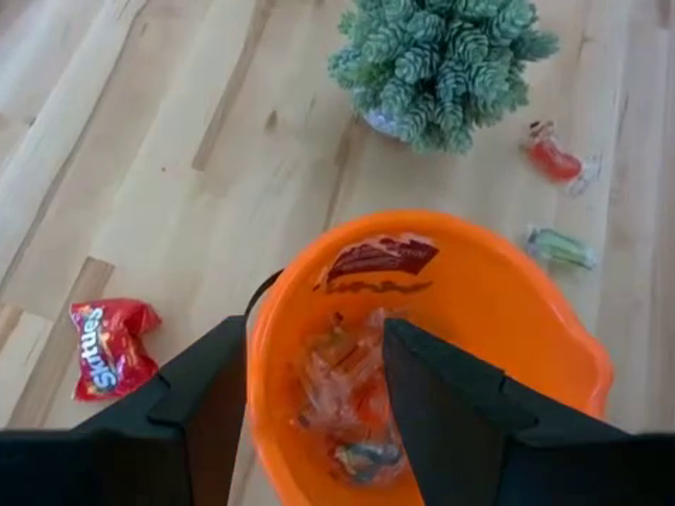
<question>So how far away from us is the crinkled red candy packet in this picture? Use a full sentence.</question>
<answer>The crinkled red candy packet has a depth from the camera of 30.5 cm.</answer>
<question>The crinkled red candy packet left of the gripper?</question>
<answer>Yes</answer>
